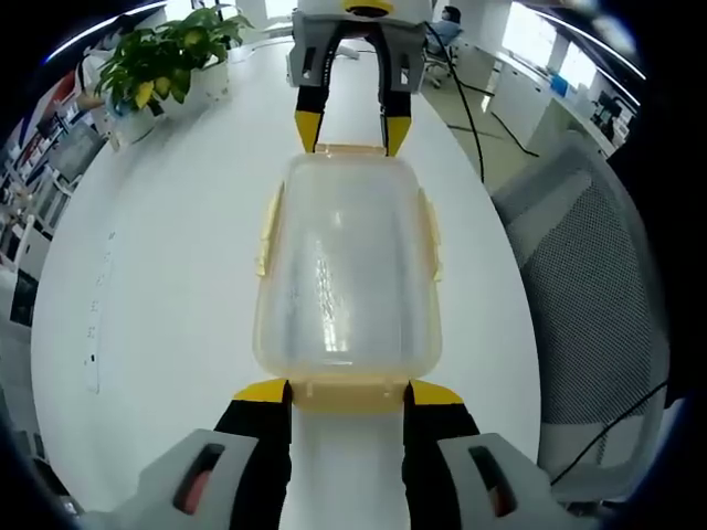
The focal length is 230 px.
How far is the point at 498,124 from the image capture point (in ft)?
6.472

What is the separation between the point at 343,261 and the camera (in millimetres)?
200

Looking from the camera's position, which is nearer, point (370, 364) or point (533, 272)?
point (370, 364)

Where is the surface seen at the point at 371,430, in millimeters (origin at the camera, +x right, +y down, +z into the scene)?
(18, 134, 167)

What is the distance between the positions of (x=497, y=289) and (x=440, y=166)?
0.622ft

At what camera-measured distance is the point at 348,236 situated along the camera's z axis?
20.8 centimetres

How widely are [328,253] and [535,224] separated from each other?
10.54 inches

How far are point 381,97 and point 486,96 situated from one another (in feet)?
13.137

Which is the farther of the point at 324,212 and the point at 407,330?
the point at 324,212

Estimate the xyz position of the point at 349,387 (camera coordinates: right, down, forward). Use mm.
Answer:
(-1, 57, 109)

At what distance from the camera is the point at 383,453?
15.8cm

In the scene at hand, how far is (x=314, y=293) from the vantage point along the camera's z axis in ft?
0.619

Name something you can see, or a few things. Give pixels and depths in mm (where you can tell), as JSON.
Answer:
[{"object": "potted plant", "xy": [166, 62]}, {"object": "white table", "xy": [166, 287], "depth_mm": 213}, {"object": "grey mesh chair", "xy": [597, 276]}, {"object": "clear plastic container", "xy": [348, 265]}, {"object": "black cable", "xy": [467, 110]}]

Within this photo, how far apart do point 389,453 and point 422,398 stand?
0.125 meters

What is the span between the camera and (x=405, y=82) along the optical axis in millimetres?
128

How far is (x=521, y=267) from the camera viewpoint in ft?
0.839

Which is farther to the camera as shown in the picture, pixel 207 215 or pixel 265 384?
pixel 207 215

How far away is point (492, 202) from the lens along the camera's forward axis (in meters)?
0.274
